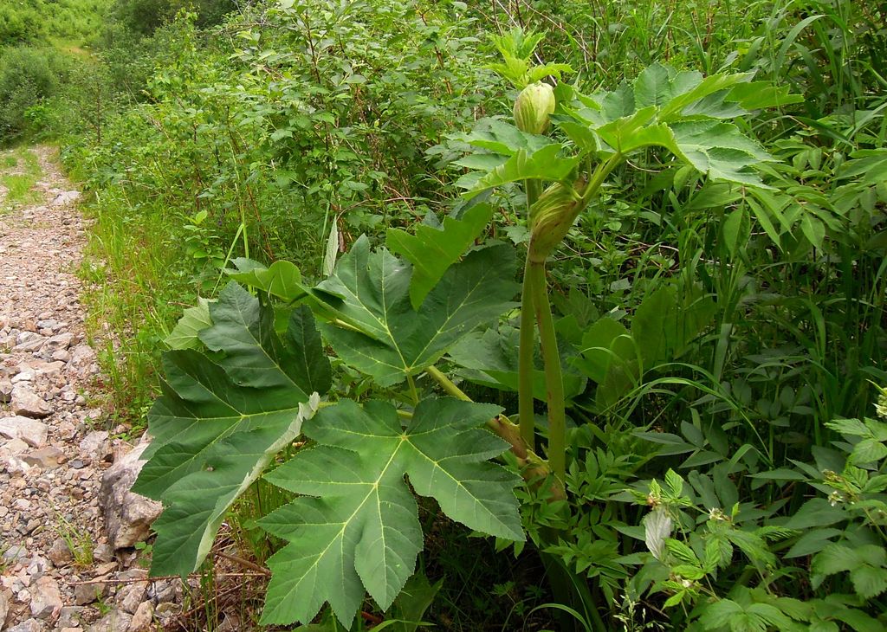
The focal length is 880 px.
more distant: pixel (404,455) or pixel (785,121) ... pixel (785,121)
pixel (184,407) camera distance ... 5 feet
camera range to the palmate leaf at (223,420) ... 5 feet
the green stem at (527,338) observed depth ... 5 feet
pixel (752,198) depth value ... 5 feet
